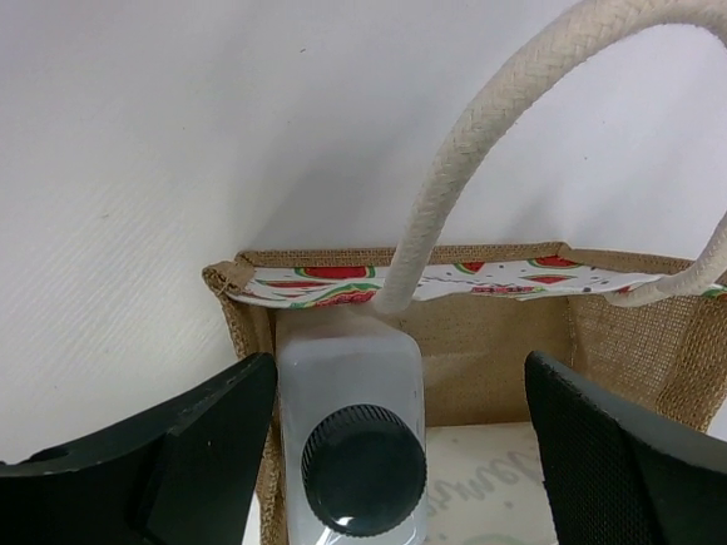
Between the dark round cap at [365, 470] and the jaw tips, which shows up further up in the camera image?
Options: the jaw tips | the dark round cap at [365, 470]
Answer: the jaw tips
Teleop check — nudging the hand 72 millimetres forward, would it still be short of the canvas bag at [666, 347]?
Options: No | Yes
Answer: No
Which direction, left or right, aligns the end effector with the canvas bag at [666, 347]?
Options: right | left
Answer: right
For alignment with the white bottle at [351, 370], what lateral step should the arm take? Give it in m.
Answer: Left: 0.013 metres
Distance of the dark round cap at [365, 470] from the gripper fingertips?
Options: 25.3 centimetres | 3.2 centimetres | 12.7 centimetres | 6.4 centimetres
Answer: 3.2 centimetres
